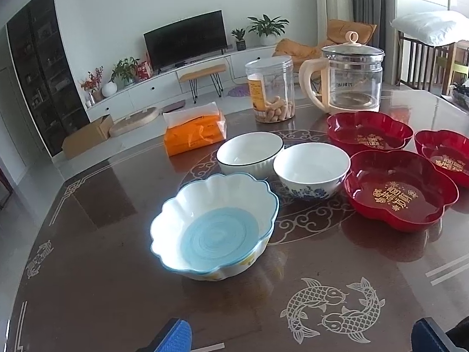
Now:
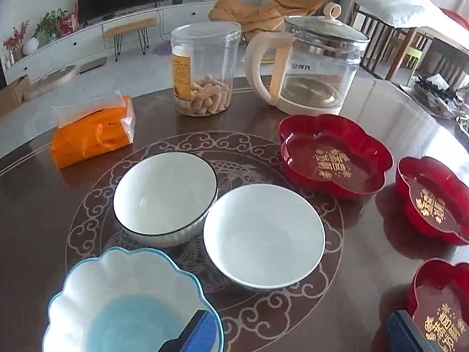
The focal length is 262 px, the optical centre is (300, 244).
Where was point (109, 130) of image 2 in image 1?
[208, 129]
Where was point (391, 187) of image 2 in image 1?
[414, 153]
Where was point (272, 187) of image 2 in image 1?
[318, 143]
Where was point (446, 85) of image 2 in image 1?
out of view
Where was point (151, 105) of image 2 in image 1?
[236, 118]
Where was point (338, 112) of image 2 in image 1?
[374, 110]
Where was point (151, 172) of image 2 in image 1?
[241, 143]
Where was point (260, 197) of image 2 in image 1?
[311, 150]
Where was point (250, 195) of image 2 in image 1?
[304, 149]
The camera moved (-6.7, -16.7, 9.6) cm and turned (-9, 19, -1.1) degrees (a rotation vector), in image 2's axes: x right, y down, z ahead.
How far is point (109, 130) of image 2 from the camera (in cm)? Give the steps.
Match in image 1: (208, 129)
Lens distortion: too large to triangulate
Depth ≈ 28.9 cm
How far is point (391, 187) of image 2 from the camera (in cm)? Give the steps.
Match in image 1: (414, 153)
Lens distortion: too large to triangulate
Depth ≈ 40.2 cm
